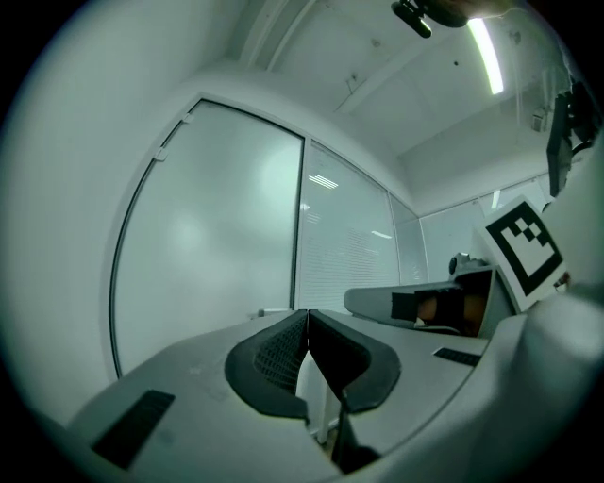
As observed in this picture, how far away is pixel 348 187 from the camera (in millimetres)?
1246

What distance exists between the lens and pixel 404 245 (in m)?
1.65

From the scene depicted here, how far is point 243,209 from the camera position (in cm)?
71.6

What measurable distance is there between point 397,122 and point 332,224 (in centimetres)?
252.6

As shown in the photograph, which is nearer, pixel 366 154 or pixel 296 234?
pixel 296 234

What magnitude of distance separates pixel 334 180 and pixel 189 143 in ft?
3.56

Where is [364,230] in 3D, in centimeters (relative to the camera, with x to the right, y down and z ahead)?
(54.3, -9.0, 123.4)

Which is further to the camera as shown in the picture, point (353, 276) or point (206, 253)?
point (353, 276)

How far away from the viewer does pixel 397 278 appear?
1404 mm

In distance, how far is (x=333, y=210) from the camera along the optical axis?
106.7 centimetres

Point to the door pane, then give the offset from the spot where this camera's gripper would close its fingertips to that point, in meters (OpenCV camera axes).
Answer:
(212, 226), offset (-0.455, -0.120, 0.510)

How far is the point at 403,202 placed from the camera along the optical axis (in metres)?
1.96

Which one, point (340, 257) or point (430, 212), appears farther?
point (430, 212)

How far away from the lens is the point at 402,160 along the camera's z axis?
260.2 centimetres

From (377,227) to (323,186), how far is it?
741 millimetres

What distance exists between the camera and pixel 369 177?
1.51 m

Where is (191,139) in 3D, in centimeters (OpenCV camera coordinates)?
(-67.8, -60.6, 60.4)

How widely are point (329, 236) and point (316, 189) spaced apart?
1.195 feet
